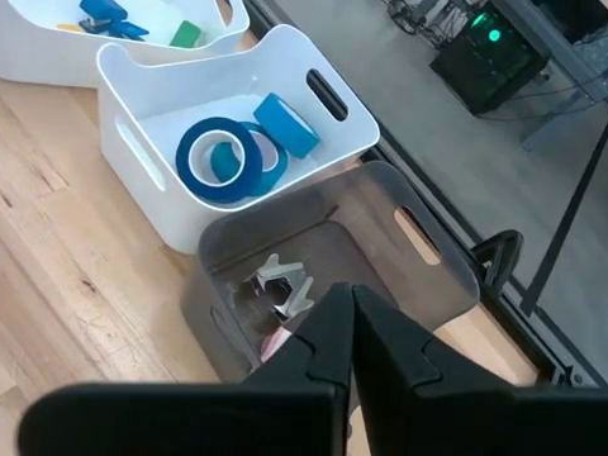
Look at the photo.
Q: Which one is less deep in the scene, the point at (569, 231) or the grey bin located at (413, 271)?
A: The grey bin located at (413, 271)
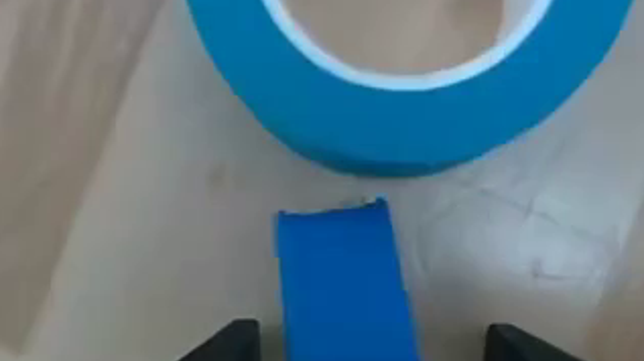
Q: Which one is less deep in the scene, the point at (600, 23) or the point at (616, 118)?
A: The point at (600, 23)
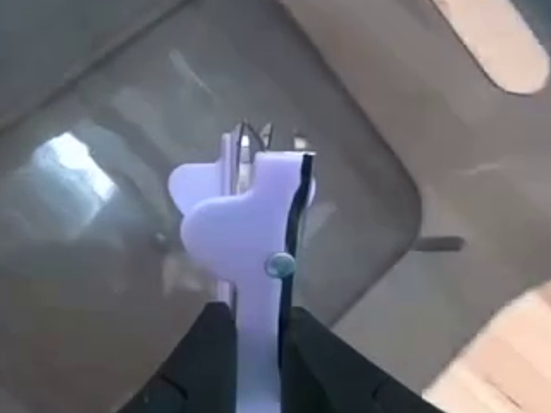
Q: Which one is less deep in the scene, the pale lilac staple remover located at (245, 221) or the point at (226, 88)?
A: The pale lilac staple remover located at (245, 221)
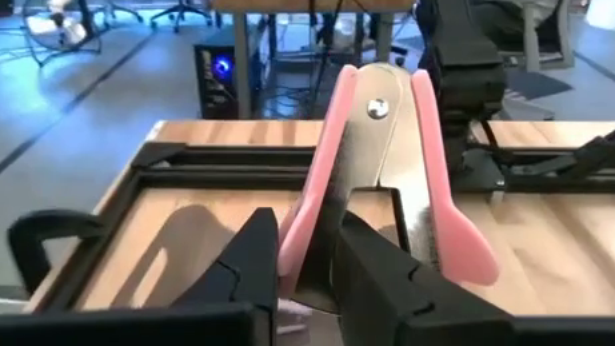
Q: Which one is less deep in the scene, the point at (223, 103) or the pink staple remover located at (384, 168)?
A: The pink staple remover located at (384, 168)
